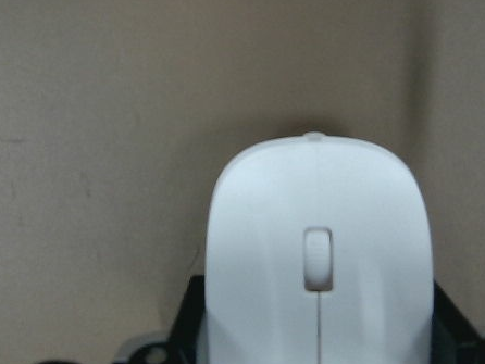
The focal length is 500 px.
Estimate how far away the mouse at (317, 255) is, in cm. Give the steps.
Real span ≈ 5.7 cm
Edges: (206, 255), (431, 255)
Span in pixels = 431 - 206 = 225 px
Distance = focal length · real span / span in pixels = 500 · 5.7 / 225 = 12.7 cm
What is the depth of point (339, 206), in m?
0.126
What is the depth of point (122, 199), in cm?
15.0
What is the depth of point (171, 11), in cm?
13.6
